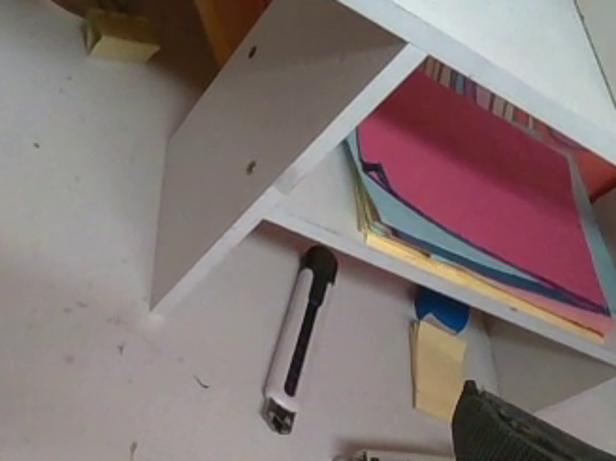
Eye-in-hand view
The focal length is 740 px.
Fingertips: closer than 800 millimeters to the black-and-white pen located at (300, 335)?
yes

